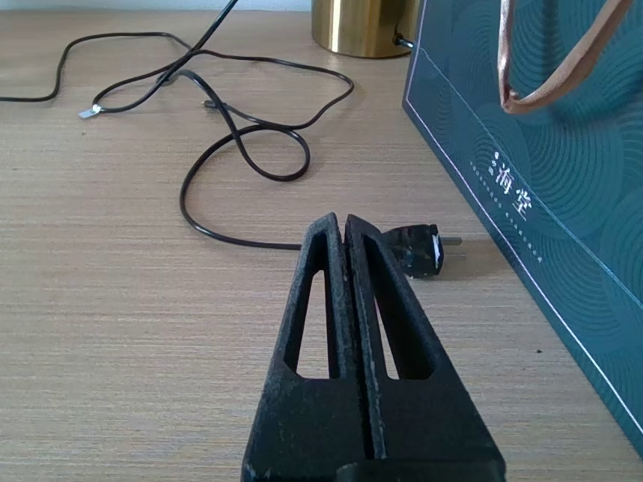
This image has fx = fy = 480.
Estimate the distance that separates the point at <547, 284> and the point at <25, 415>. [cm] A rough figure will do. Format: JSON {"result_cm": 28}
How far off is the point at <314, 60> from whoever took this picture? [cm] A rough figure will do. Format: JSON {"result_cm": 47}
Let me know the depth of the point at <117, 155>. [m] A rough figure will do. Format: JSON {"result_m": 0.37}
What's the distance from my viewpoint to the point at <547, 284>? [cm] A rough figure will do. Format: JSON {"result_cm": 27}
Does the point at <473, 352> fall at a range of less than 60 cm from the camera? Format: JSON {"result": true}
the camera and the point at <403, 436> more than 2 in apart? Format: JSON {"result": true}
